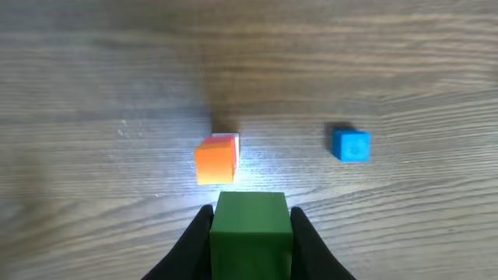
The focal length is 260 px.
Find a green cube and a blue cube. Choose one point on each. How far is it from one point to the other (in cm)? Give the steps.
Green cube: pixel (251, 228), depth ≈ 8.3 cm
Blue cube: pixel (350, 140), depth ≈ 23.1 cm
Offset across the image ≈ 9.7 cm
Depth offset = 23.1 − 8.3 = 14.8 cm
Straight-line distance = √(offset across the image² + depth offset²) = √(9.7² + 14.8²) = 17.7 cm
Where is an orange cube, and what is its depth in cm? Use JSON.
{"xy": [215, 154], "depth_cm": 18.2}
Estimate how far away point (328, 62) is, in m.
0.247
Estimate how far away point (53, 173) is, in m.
0.260
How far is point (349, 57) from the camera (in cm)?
24.8
